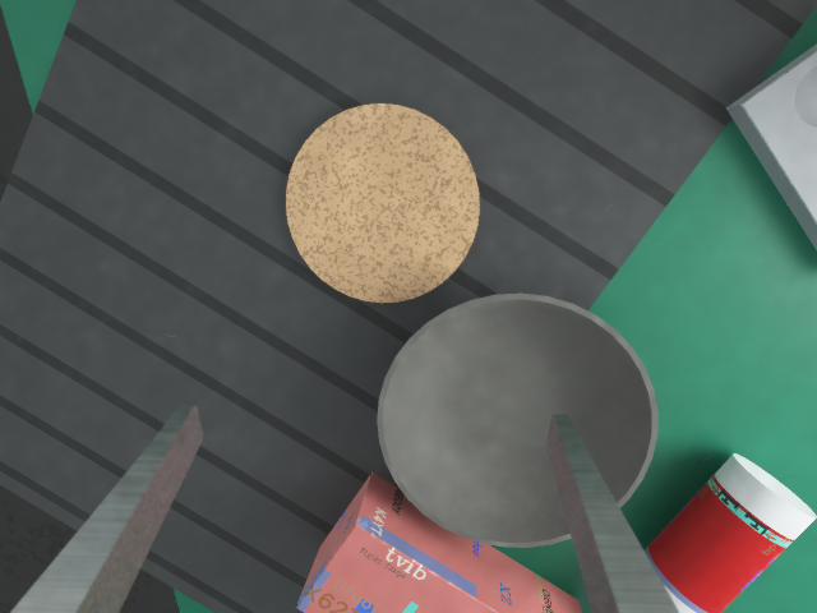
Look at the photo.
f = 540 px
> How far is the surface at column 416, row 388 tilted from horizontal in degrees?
41°
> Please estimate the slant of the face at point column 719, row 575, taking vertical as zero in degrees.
78°
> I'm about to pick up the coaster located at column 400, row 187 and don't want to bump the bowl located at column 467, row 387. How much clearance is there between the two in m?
0.023 metres
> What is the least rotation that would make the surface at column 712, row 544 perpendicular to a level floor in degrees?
49°
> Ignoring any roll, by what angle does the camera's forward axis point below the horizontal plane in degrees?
75°
